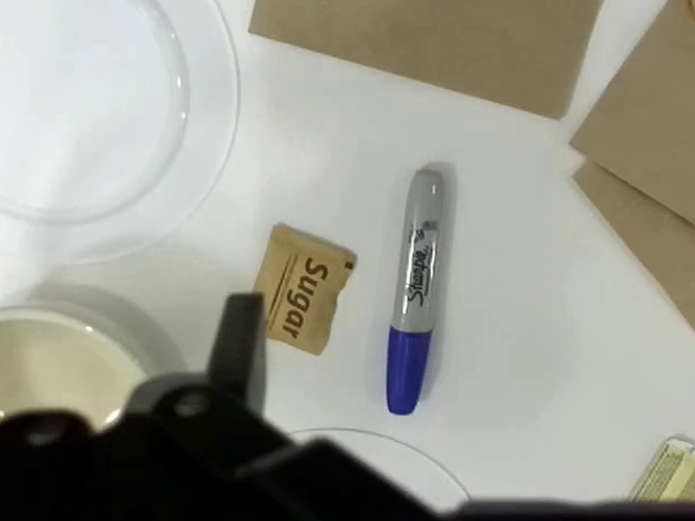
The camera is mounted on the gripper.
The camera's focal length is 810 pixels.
<question>Find a bowl and give the pixel.</question>
<answer>x=13, y=369</answer>
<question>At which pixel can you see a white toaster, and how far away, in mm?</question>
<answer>no white toaster in this image</answer>
